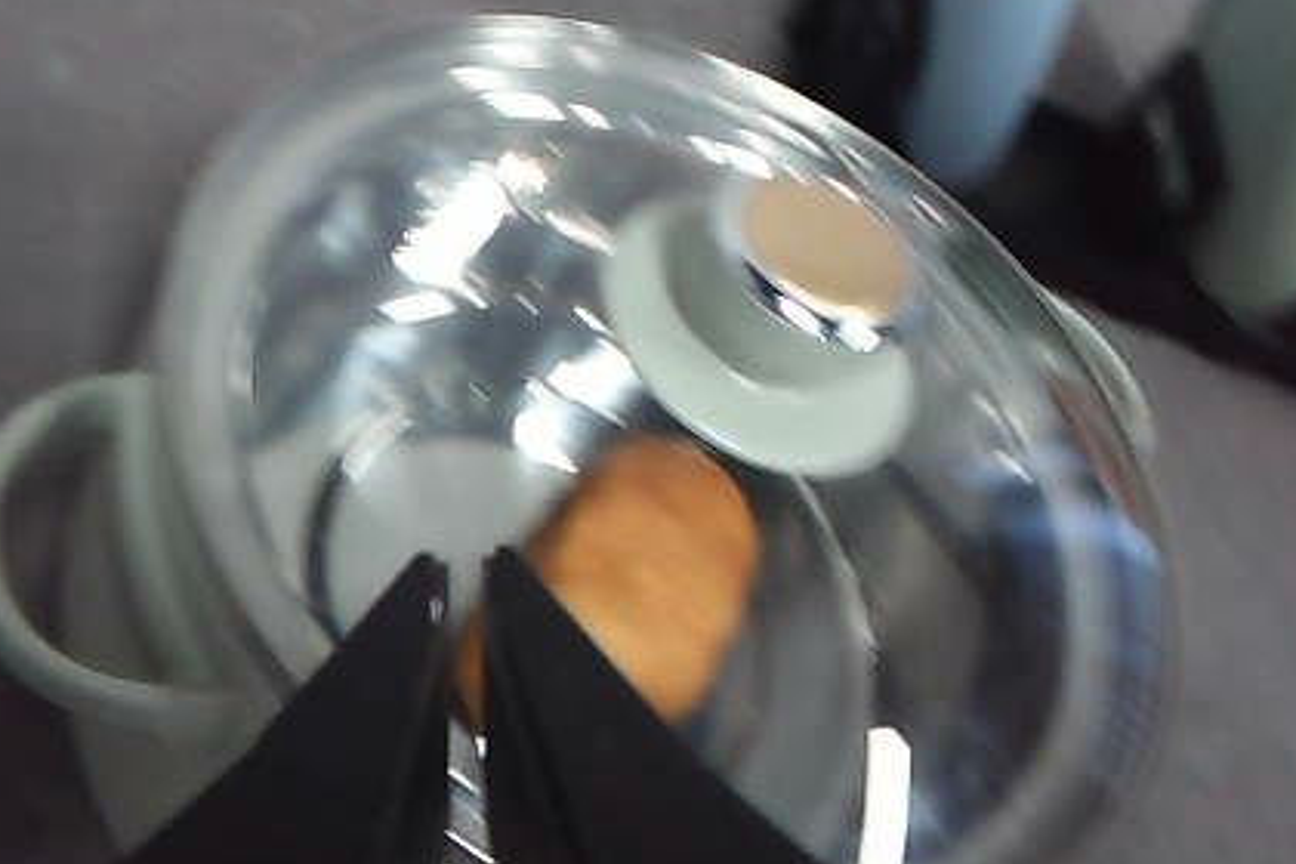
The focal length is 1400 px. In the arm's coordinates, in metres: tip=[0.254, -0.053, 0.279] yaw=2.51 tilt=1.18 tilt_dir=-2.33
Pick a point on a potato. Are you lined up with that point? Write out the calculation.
Potato: at (649, 581)
Where the gripper would land if lowered straight down: below the image
Offset right in the image ≈ 0.090 m
Offset up in the image ≈ 0.114 m
Image right, in the arm's axes = (cos(yaw), sin(yaw)) = (cos(2.51), sin(2.51)) = (-0.807, 0.590)
Image up, in the arm's axes = (-sin(yaw), cos(yaw)) = (-0.590, -0.807)
Move = offset right × image right + offset up × image up = 0.090 × (-0.807, 0.590) + 0.114 × (-0.590, -0.807) = (-0.140, -0.039) m
New position = tip + move = (0.254, -0.053) + (-0.140, -0.039) = (0.114, -0.092) m
Length of the move = √((-0.140)² + (-0.039)²) = 0.145 m
Lined up (within 0.02 m)? 0.145 ≥ 0.02, so no
